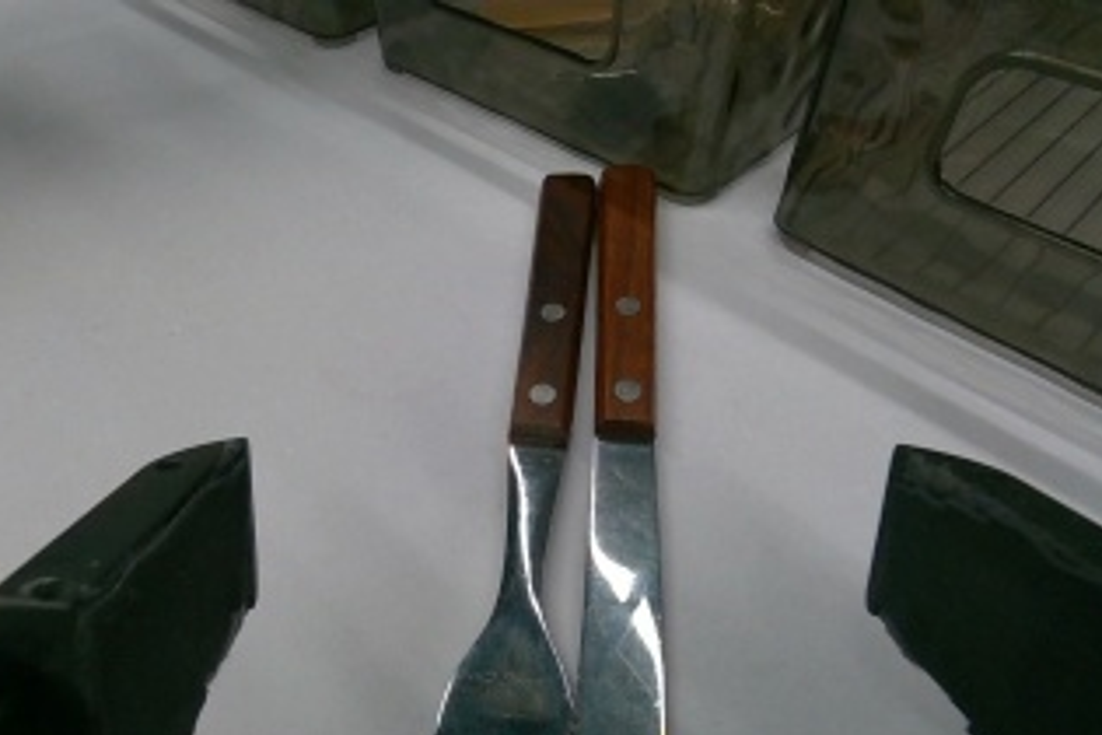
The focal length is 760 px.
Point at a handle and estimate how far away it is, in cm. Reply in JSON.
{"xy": [564, 201], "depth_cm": 21.3}
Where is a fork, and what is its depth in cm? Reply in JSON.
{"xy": [505, 729], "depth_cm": 12.8}
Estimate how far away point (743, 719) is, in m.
0.129
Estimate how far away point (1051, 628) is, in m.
0.069
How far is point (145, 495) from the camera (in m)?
0.077
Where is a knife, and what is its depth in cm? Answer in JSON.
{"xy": [624, 670], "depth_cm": 13.4}
